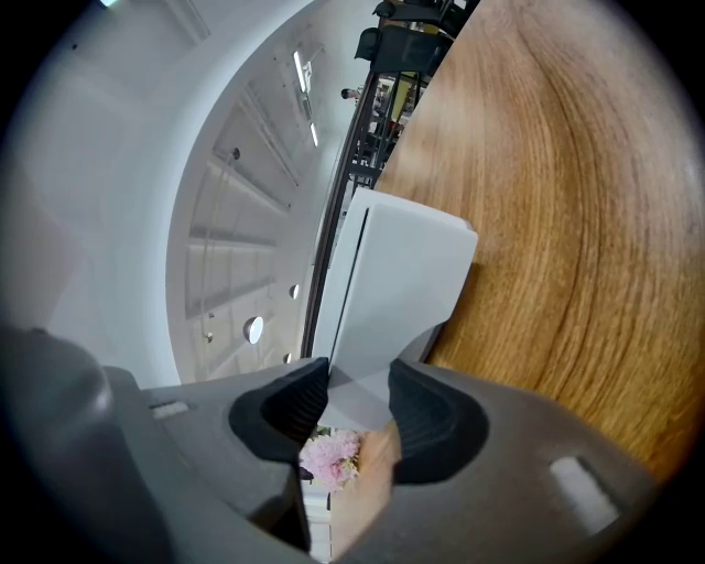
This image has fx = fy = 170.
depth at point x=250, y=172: 319 centimeters
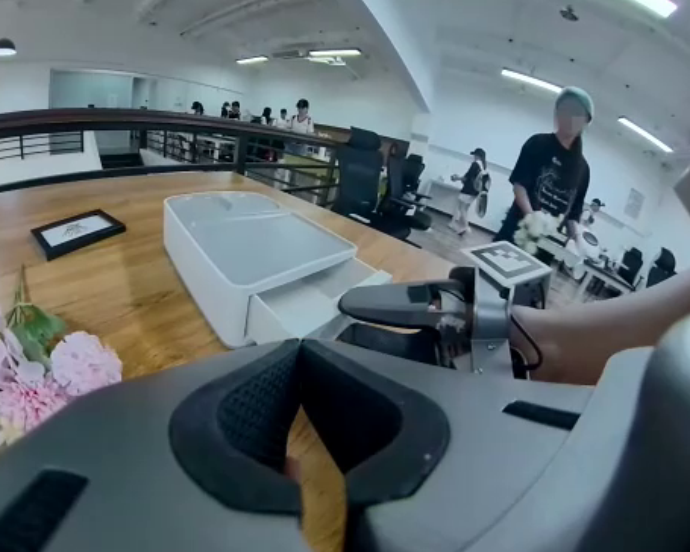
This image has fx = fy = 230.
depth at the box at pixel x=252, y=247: 25 centimeters
